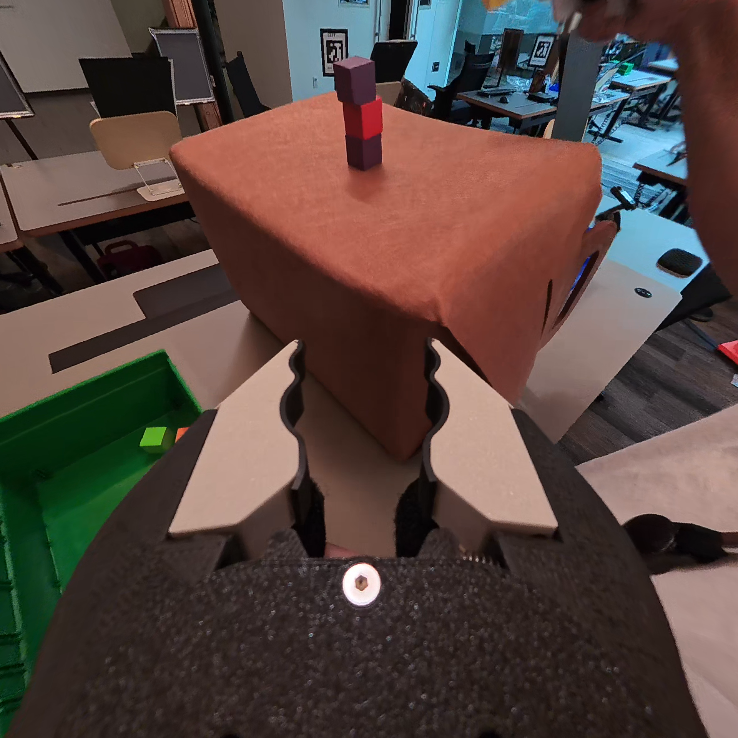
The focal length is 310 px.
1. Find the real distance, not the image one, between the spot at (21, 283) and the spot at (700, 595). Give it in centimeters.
The direct distance between the spot at (21, 283) and the spot at (700, 595) works out to 318.3 cm.
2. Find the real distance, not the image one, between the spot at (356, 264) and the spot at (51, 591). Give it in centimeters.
The direct distance between the spot at (356, 264) and the spot at (51, 591) works out to 43.0 cm.
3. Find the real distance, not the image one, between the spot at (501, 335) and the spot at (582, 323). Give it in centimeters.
The direct distance between the spot at (501, 335) and the spot at (582, 323) works out to 51.2 cm.
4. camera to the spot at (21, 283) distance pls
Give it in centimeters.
The spot at (21, 283) appears at a camera distance of 202.9 cm.
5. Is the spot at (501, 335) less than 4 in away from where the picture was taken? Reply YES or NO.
NO
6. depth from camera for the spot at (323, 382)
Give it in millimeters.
The depth of the spot at (323, 382) is 440 mm.
